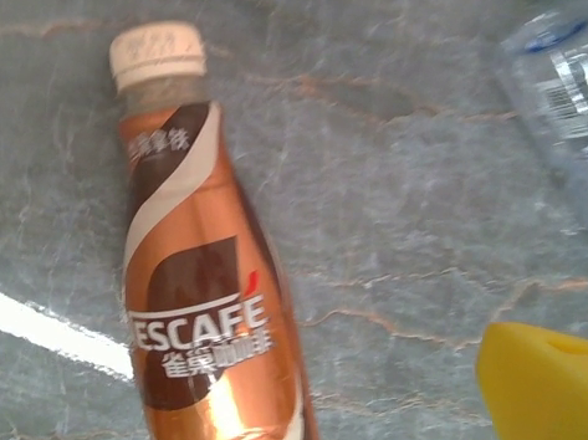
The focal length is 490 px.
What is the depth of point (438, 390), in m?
0.247
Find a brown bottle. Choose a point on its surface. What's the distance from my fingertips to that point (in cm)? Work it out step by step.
Where the fingertips would meet: at (233, 344), depth ≈ 9.4 cm
Brown bottle: at (203, 276), depth ≈ 15.0 cm
Forward = object depth - fingertip depth = 15.0 - 9.4 = 5.6 cm
Right of the fingertips ≈ -0.9 cm
Down from the fingertips ≈ 0.0 cm
Straight-line distance = √(forward² + right² + down²) = √(5.6² + (-0.9)² + 0.0²) = 5.7 cm
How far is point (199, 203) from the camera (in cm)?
15.5
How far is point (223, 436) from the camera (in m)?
0.149
